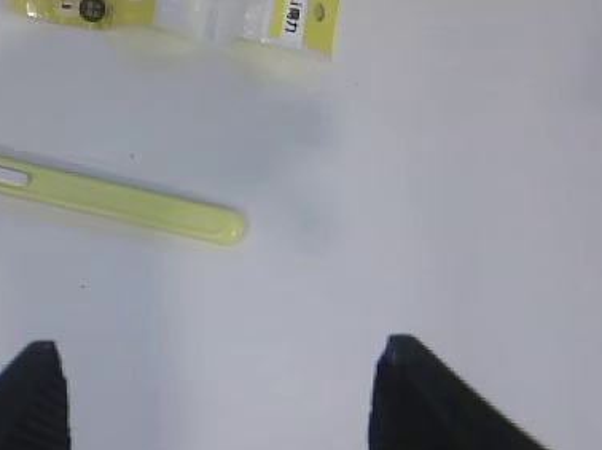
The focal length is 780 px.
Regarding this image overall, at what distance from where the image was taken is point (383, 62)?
0.34 metres

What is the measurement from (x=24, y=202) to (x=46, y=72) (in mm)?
57

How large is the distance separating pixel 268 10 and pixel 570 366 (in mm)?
193

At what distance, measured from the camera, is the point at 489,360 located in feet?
1.11

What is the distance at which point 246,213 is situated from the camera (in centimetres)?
33.1

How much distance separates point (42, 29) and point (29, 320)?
0.12 meters

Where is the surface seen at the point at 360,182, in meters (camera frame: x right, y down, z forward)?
(0.025, -0.018, 0.336)

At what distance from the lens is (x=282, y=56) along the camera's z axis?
1.096 feet

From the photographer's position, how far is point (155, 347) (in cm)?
32.7

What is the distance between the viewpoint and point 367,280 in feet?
1.10

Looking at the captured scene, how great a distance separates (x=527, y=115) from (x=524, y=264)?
63 mm

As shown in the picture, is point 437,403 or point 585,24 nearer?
point 437,403

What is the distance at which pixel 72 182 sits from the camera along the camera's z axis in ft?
1.04

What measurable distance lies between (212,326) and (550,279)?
0.14 meters

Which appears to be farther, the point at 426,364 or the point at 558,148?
the point at 558,148

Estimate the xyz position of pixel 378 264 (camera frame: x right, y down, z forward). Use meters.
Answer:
(0.032, 0.017, 0.335)

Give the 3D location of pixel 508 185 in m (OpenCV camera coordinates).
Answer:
(0.087, -0.017, 0.341)

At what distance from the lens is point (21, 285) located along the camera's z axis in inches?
12.71

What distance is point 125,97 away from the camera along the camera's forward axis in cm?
32.8

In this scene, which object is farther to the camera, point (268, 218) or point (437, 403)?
point (268, 218)

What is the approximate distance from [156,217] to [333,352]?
93mm
